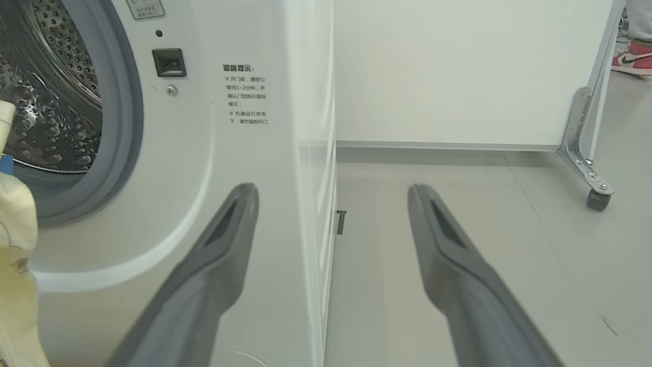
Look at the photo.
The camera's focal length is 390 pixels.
3D distance between the surface at (598, 168) and the surface at (373, 46):
28 inches
which farther the surface at (490, 291) vs the surface at (373, 46):
the surface at (373, 46)
less depth (the surface at (490, 177) vs the surface at (229, 254)):
the surface at (229, 254)
measured depth of the surface at (395, 195):
38 inches
the surface at (360, 135) depth value:
40 inches
estimated depth of the surface at (598, 168):
42 inches
